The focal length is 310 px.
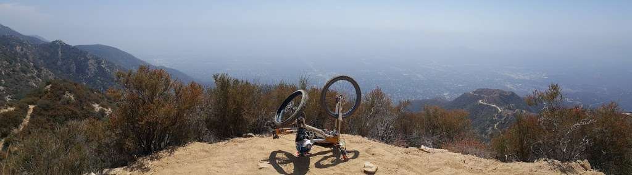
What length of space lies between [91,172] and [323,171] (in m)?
4.49

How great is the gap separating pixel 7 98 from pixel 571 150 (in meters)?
57.9

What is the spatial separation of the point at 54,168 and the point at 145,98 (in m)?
2.51

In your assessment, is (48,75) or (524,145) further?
(48,75)

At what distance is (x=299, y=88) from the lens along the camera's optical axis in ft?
42.8

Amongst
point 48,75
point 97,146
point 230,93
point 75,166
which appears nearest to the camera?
point 75,166

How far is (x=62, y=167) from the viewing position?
5688 mm

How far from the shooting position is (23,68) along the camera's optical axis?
55406 millimetres

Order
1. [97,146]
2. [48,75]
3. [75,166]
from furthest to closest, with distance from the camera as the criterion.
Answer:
1. [48,75]
2. [97,146]
3. [75,166]

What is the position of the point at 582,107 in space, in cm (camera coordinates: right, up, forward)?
(801, -61, 923)

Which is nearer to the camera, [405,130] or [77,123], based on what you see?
[77,123]

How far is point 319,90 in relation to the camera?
12.2m

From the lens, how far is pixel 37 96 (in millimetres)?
36281

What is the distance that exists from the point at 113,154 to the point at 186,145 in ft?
5.40

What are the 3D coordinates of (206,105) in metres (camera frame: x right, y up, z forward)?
(-3.52, -0.57, 9.88)

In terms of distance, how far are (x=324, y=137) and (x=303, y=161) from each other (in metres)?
0.79

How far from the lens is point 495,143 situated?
9125mm

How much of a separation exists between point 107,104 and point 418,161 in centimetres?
4533

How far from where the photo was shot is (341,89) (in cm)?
1144

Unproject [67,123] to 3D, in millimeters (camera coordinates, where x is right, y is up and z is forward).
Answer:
(-6465, -948, 8008)

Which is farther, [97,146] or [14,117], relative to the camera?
[14,117]

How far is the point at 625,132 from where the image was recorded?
26.2 ft

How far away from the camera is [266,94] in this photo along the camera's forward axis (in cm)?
1168
